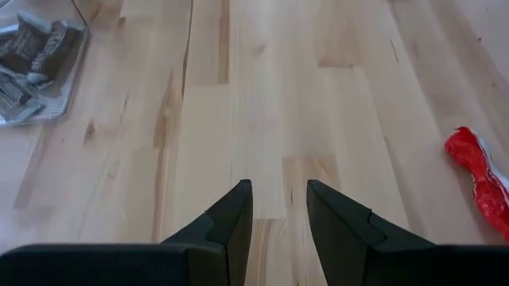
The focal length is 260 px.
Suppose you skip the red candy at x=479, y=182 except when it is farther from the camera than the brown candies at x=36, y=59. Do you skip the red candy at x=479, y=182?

Yes

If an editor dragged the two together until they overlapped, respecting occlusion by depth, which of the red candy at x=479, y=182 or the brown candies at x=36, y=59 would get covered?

The brown candies

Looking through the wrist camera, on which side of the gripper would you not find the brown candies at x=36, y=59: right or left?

Right

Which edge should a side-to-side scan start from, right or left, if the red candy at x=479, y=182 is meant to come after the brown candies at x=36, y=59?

Left

